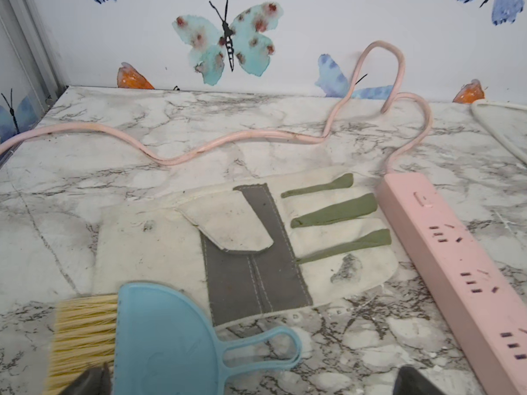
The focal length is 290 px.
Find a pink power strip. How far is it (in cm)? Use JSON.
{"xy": [492, 307], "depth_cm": 19.6}
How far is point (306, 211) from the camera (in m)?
0.273
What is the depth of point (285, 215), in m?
0.271
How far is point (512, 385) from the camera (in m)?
0.168
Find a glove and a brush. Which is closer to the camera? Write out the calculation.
Glove: at (242, 245), depth ≈ 24.5 cm
Brush: at (80, 339), depth ≈ 18.5 cm
Compare the depths: 18.5 < 24.5
Closer: brush
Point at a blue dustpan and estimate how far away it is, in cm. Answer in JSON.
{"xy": [167, 376], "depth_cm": 17.9}
